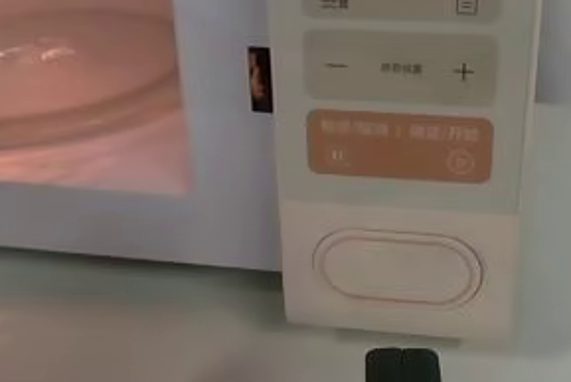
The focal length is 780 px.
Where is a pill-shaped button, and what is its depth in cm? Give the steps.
Pixel: (402, 270)
Endpoints: (314, 262), (480, 274)
Span in pixels = sqrt((480 - 314)^2 + (274 - 262)^2) = 166 px
Real span: about 5.6 cm
Distance = focal length * real span / span in pixels = 780 * 5.6 / 166 = 26.3 cm
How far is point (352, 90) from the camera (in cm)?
24.0
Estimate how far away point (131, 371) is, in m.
0.277
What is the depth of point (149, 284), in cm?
32.3
